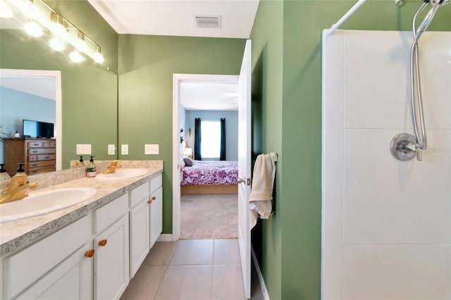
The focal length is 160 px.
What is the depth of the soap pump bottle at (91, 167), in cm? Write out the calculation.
Edge pixels: (91, 155), (91, 177)
Real size: about 20.8 cm
Apparent size = 177 - 155 = 22 px
Distance from the camera = focal length * real size / apparent size = 160 * 20.8 / 22 = 151.3 cm
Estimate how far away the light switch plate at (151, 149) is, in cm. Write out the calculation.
Edge pixels: (144, 149), (159, 149)
Real size: about 18.8 cm
Apparent size = 159 - 144 = 15 px
Distance from the camera = focal length * real size / apparent size = 160 * 18.8 / 15 = 200.5 cm
